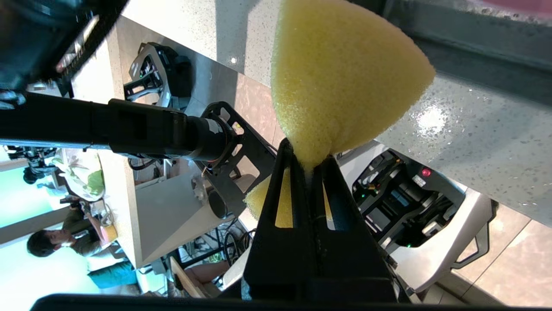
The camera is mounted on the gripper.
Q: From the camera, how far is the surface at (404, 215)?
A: approximately 103.9 centimeters
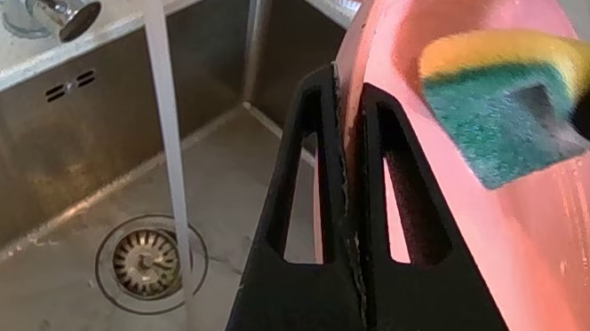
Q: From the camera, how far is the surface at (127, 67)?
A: approximately 59.3 centimeters
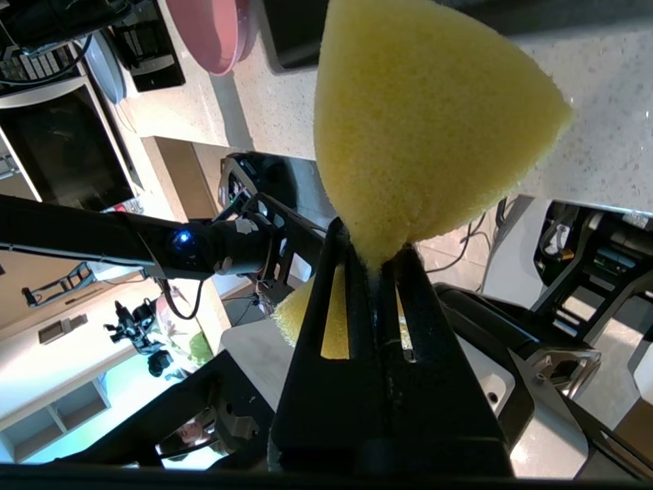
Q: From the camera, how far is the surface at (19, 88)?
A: approximately 123.6 centimeters
